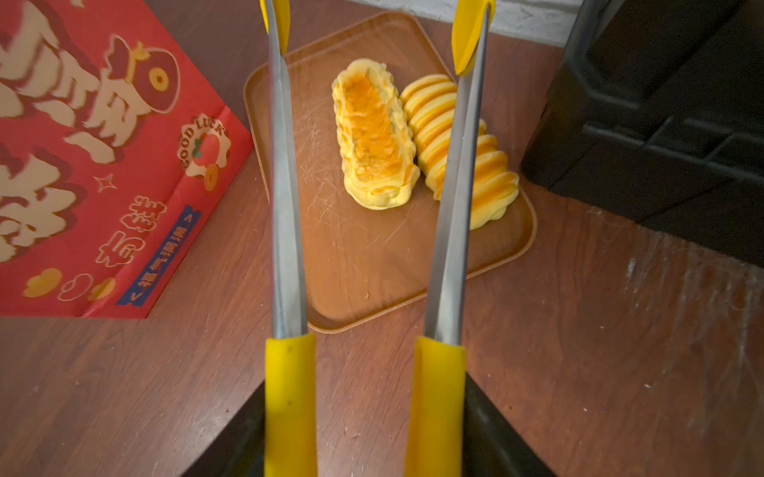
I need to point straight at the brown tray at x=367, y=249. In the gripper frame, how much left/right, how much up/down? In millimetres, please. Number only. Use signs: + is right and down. -4, 35
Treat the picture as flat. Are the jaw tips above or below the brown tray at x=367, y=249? below
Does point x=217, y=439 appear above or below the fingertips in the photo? below
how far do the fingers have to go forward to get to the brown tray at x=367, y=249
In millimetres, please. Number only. 155
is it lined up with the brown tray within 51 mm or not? yes
